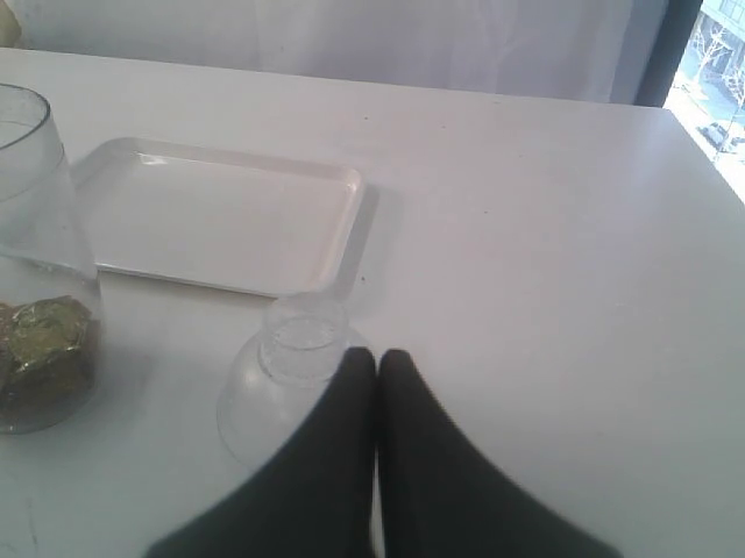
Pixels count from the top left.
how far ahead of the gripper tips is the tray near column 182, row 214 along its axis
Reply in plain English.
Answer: For the fingertips to be even with the tray, the arm must advance 345mm.
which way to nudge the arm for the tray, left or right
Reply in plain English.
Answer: Relative to the gripper, the tray is on the left.
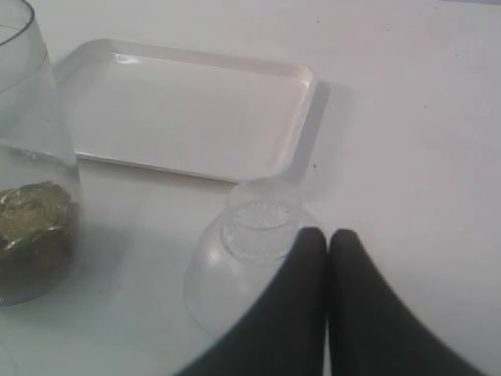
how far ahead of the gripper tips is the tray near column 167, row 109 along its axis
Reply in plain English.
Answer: For the fingertips to be even with the tray, the arm must advance 344mm.
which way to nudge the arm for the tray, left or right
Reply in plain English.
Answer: Relative to the gripper, the tray is on the left.
